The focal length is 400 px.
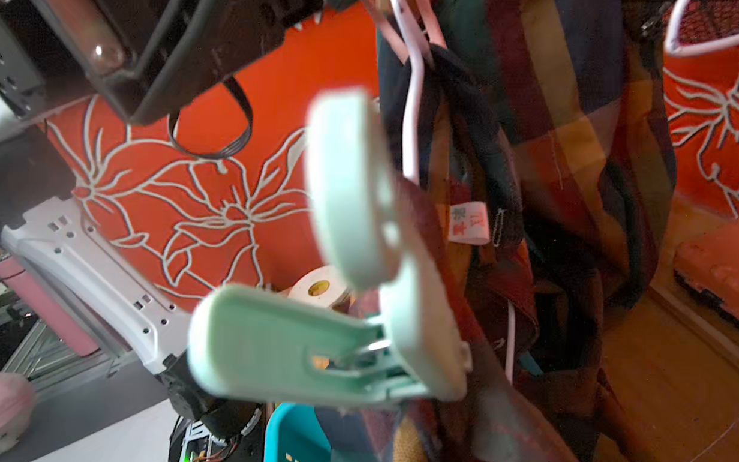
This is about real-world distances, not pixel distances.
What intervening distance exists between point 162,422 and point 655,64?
830 mm

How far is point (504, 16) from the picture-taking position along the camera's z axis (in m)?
0.380

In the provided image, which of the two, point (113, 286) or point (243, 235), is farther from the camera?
point (243, 235)

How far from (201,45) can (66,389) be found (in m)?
0.880

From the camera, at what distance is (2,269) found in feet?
2.531

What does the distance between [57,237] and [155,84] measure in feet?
1.254

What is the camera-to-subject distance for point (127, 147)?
706 millimetres

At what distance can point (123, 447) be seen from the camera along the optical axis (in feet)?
2.005

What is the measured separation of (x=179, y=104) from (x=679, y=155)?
771 millimetres

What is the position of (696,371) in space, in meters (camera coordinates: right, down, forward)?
(0.357, 0.143, 0.389)

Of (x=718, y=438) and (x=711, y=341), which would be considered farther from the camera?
(x=711, y=341)

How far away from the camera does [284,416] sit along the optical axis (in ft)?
1.359

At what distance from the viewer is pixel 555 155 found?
410 mm

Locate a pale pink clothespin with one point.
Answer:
(426, 10)

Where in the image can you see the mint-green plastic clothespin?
[263, 347]

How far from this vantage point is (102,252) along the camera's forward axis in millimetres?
454

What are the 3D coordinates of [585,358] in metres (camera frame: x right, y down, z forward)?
(0.219, 0.120, 0.376)

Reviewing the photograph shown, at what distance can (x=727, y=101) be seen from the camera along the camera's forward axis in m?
0.526

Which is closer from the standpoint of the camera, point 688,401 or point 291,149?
point 688,401
